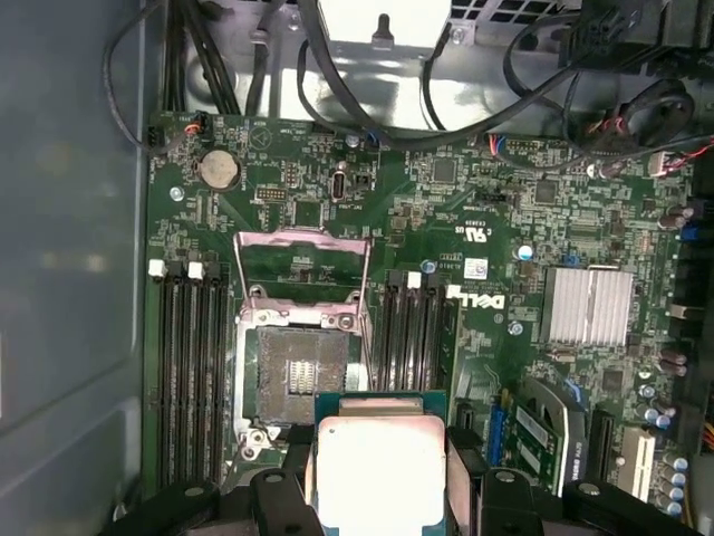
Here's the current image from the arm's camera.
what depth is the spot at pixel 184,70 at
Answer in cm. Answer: ~25.4 centimetres
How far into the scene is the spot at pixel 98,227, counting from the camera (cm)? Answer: ~20.2 centimetres
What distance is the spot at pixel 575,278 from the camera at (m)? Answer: ~0.246 metres
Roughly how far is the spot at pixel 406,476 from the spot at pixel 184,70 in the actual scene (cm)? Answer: ~24.4 centimetres
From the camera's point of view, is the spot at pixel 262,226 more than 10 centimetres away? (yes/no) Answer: yes
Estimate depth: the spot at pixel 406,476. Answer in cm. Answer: ~14.1 centimetres
